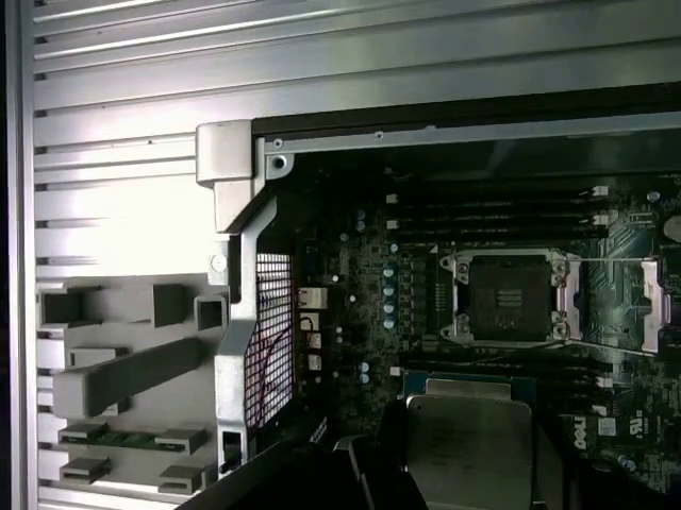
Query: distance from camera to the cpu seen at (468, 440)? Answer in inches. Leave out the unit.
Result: 6.1
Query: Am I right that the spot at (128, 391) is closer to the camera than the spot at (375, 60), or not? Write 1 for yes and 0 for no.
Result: 1
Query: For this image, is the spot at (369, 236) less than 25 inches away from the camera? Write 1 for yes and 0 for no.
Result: 1
